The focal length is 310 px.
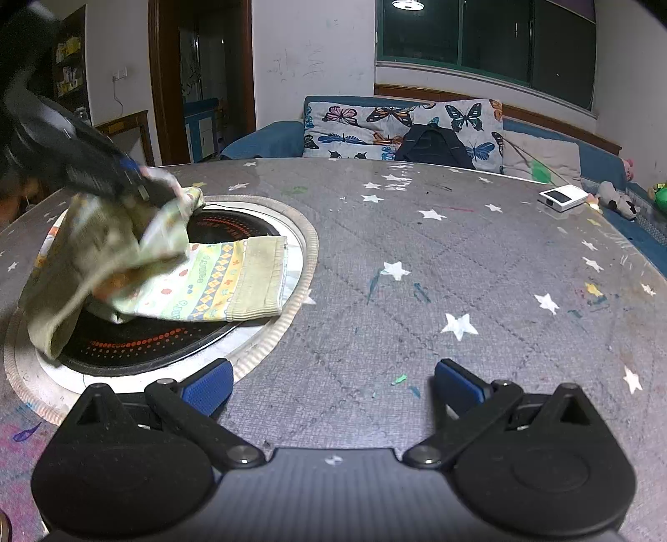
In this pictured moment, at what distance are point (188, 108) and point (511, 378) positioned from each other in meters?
3.381

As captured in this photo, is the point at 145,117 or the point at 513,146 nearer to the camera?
the point at 513,146

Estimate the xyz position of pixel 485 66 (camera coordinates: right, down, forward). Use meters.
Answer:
(1.330, -1.968, 1.935)

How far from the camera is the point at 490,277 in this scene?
9.32 inches

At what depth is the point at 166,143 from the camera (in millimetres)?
2055

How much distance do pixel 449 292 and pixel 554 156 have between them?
76.61 inches

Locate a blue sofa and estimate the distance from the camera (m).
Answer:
(267,139), 1.292 m

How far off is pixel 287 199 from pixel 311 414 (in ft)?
0.890

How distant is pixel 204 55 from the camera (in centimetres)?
303.6

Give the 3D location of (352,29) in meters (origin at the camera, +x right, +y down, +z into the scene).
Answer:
(0.116, -1.645, 1.435)

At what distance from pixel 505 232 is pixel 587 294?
0.390 feet

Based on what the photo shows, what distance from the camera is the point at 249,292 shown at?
0.695 feet

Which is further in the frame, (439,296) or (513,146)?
(513,146)

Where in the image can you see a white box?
[562, 198]

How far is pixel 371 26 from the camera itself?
1.406m

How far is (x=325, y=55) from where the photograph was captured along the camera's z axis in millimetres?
1565

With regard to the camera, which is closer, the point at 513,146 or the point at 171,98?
the point at 513,146

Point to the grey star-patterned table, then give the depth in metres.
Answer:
[417,271], 0.240 metres

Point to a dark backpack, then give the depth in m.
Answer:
[433,148], 1.394 m

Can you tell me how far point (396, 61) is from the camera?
2034 mm

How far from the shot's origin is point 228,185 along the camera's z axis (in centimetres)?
39.8

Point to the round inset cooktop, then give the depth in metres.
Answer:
(138,346), 0.172 metres

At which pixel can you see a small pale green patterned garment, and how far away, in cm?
(200, 279), 22.7 cm
